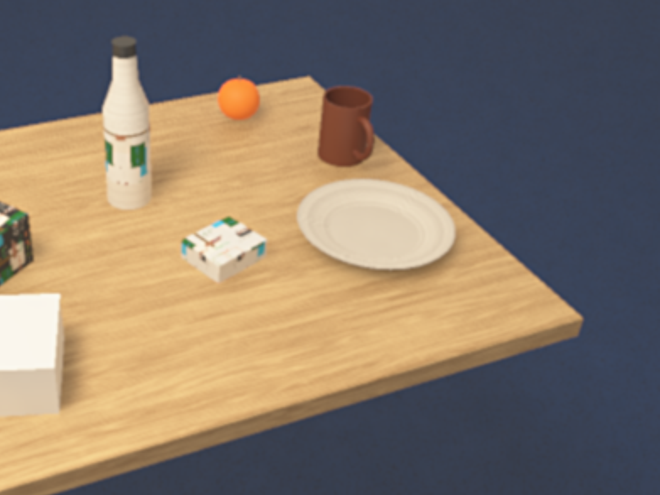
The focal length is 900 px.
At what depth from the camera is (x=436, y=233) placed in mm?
1184

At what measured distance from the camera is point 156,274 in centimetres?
107.9

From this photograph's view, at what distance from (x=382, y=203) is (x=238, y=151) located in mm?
237

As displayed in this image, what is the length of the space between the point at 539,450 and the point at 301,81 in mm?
989

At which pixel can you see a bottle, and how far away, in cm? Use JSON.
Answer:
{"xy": [127, 132], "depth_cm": 111.2}

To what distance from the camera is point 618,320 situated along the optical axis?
7.910 feet

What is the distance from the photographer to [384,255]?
1149 millimetres

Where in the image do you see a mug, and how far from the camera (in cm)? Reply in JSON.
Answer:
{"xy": [345, 127], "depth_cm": 128.0}

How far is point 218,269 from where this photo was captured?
1.064 meters

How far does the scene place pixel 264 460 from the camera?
1.910 m

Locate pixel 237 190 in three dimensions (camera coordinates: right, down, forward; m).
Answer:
(-0.128, -0.079, 1.245)

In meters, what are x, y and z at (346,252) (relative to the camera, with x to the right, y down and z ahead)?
(0.020, 0.006, 1.139)

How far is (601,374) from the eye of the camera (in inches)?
88.32

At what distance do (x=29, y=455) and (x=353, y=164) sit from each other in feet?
2.167

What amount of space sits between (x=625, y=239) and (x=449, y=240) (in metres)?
1.684

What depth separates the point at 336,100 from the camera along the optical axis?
1325 mm
